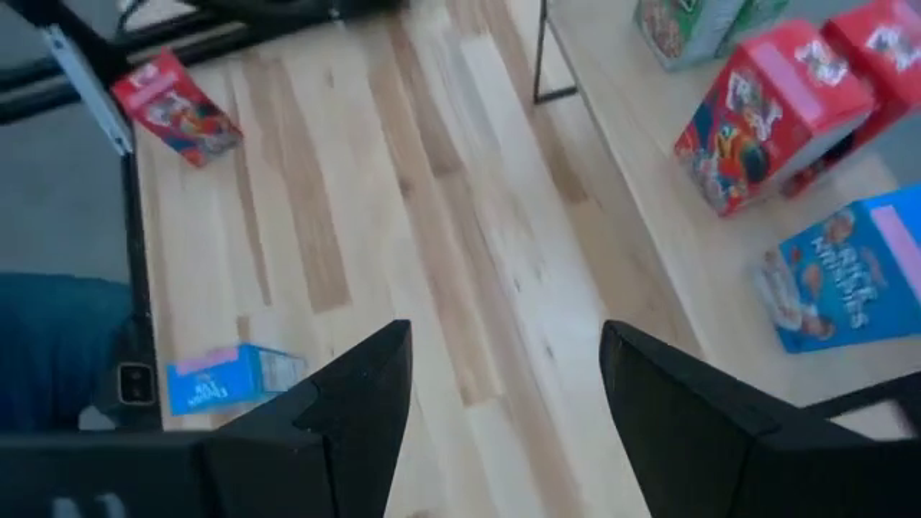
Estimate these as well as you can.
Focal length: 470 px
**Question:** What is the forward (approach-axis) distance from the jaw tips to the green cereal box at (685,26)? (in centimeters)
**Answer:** Around 31.0 centimeters forward.

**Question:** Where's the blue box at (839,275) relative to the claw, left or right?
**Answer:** Right, I think.

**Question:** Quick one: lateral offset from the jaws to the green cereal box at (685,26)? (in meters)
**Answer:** 0.163 meters right, roughly.

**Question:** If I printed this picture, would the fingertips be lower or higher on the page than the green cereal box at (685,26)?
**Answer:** The fingertips are lower in the picture.

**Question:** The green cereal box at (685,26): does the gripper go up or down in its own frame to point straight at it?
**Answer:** Go up.

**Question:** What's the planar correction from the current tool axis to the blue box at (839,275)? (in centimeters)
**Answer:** Move the gripper 20.6 centimeters right and 4.5 centimeters down.

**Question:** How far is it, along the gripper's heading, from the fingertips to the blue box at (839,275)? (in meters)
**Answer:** That'd be 0.151 meters.

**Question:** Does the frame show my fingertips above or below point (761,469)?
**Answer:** In the frame, the fingertips are above point (761,469).

